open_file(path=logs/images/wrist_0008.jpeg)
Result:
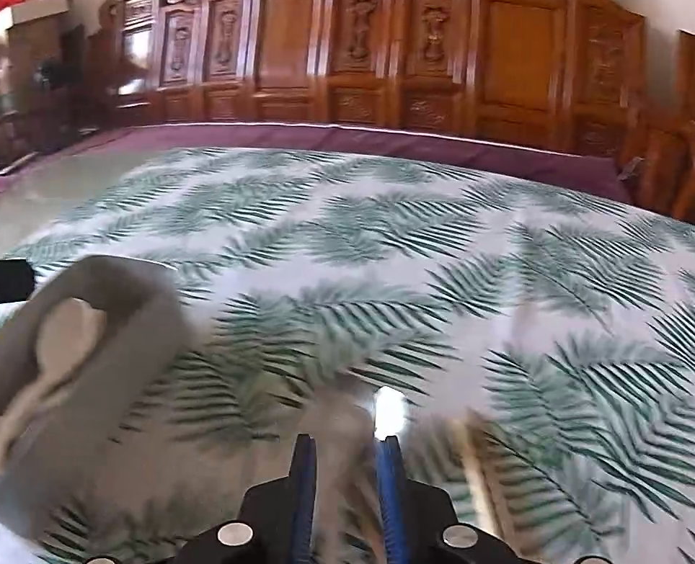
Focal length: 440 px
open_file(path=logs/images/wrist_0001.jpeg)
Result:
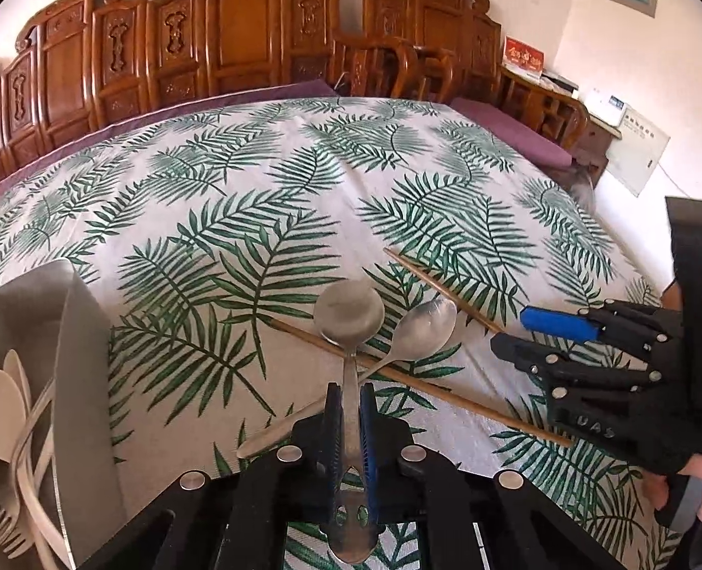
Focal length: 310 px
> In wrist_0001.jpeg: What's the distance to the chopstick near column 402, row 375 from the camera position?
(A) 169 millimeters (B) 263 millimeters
(A)
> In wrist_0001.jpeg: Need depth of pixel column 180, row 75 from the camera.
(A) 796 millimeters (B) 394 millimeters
(A)
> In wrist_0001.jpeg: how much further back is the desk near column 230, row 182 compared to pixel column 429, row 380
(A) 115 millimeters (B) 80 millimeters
(A)
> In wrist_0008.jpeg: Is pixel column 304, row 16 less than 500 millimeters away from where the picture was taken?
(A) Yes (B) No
(B)
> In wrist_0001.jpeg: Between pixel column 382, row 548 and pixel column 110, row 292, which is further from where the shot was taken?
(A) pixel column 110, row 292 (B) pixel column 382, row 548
(A)
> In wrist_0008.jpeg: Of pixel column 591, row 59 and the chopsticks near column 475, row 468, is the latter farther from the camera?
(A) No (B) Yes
(A)
